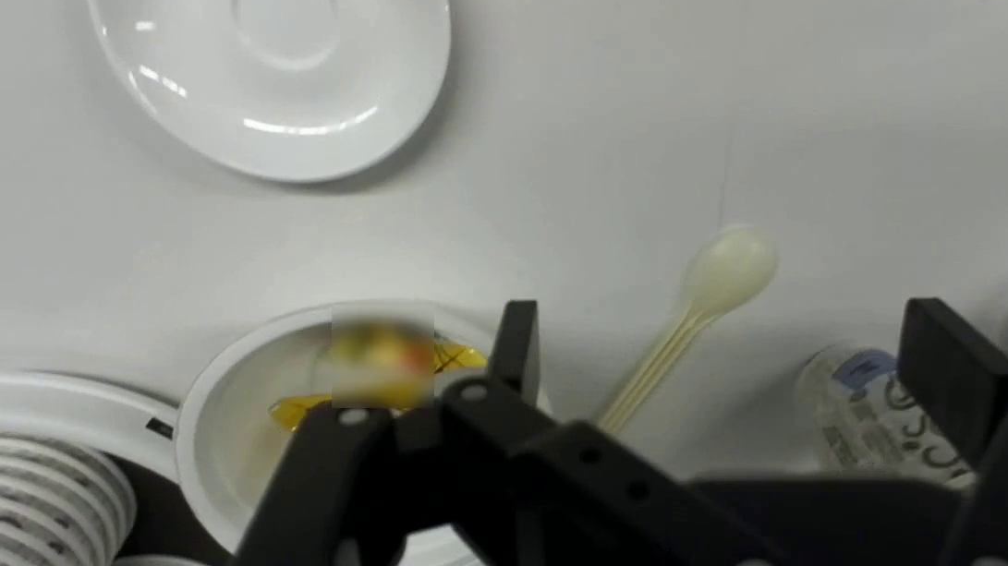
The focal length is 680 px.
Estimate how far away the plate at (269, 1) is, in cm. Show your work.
Real span: about 12.1 cm
Opposite edges: (100, 41), (450, 41)
Span in the image = 450 - 100 = 350 px
Distance from the camera = focal length * real span / span in the image = 680 * 12.1 / 350 = 23.5 cm
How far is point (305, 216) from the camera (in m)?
0.290
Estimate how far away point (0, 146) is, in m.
0.263
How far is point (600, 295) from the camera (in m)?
0.324
